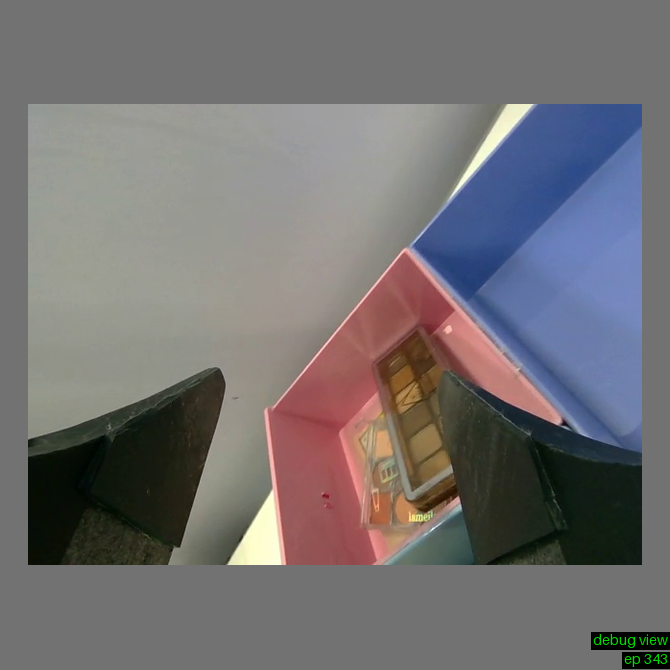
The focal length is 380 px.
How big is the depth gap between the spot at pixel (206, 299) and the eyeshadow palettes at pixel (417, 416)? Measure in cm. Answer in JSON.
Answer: {"result_cm": 11.2}
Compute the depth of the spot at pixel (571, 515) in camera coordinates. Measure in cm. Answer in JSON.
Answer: {"result_cm": 6.2}
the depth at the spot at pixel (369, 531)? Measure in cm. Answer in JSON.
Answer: {"result_cm": 26.1}
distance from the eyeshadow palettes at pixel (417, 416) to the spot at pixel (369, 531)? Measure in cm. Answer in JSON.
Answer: {"result_cm": 9.7}
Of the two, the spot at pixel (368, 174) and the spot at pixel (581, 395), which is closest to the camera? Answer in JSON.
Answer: {"result": "spot at pixel (581, 395)"}
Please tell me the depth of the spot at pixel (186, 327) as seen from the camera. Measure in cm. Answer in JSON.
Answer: {"result_cm": 34.3}
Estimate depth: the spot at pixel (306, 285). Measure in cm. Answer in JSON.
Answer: {"result_cm": 37.5}
